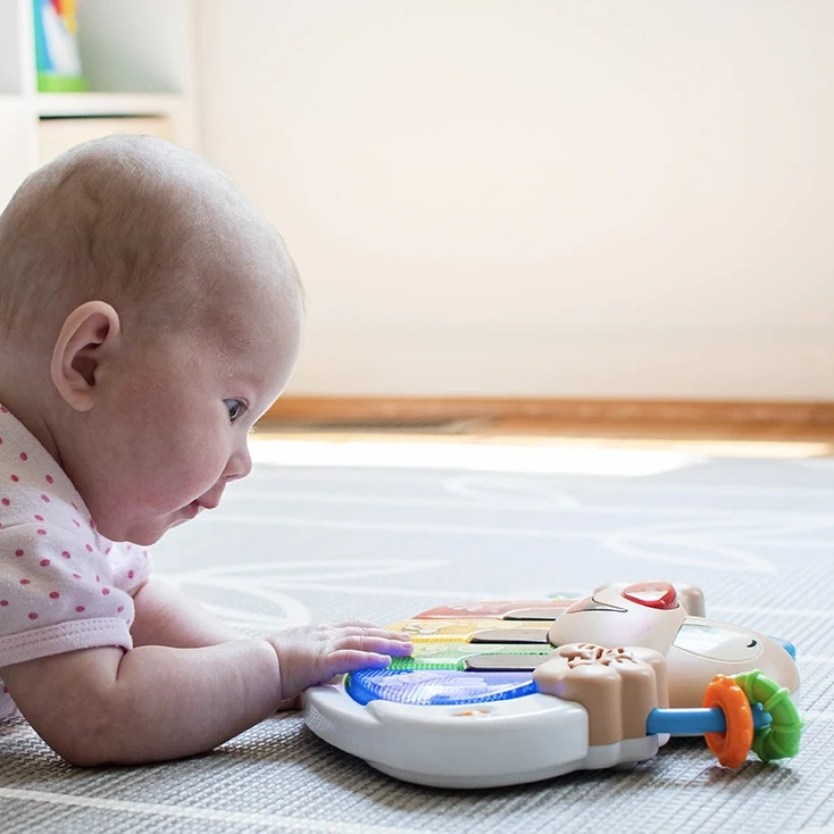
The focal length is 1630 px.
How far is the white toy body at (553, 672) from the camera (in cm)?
72.1
